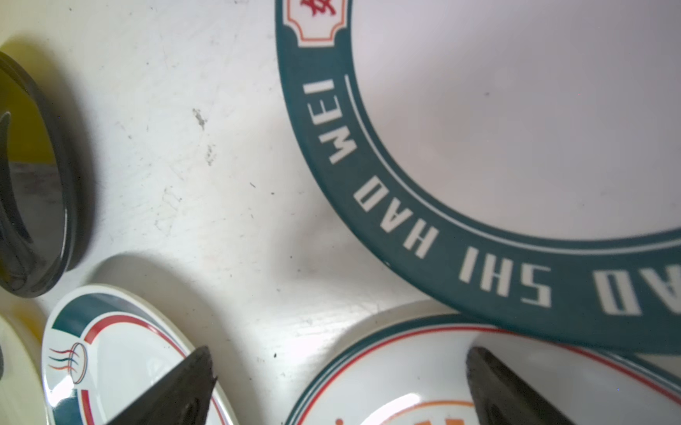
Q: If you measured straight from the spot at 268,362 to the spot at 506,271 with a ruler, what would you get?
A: 4.6 in
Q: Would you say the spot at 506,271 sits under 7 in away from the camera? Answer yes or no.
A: Yes
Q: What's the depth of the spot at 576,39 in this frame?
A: 3.0 in
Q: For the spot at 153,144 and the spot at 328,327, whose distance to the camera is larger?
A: The spot at 153,144
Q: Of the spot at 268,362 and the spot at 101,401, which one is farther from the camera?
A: The spot at 101,401
